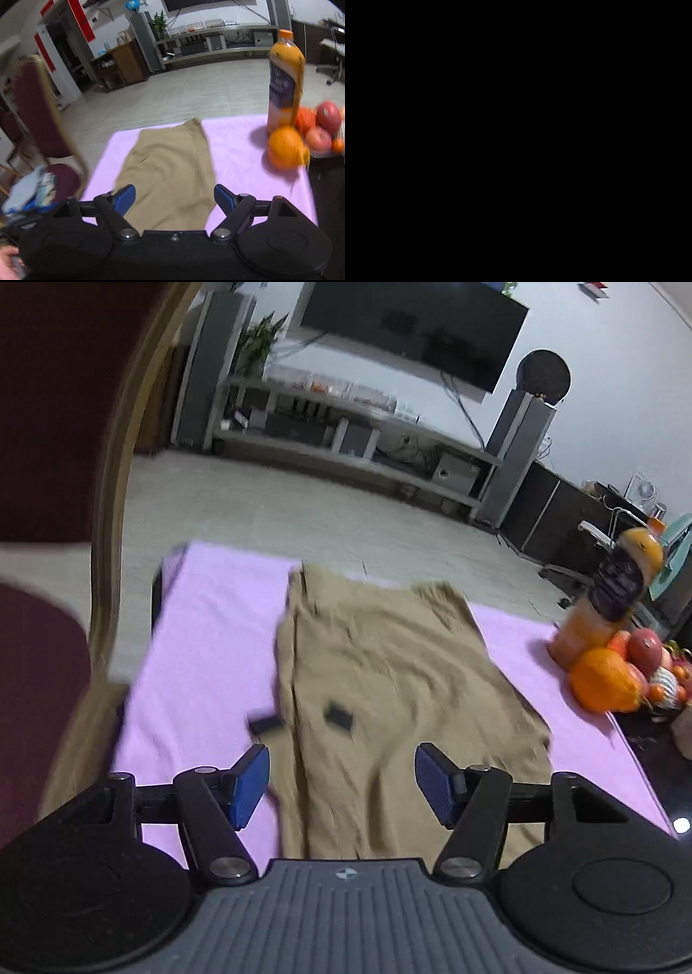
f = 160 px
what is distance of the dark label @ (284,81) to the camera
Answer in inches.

10.7 in

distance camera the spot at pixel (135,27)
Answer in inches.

66.0 in

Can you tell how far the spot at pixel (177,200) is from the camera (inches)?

14.0 in

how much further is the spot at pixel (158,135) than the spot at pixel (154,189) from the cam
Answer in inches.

5.7 in

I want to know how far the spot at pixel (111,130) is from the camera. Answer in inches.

59.7 in

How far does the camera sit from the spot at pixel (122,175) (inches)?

18.2 in

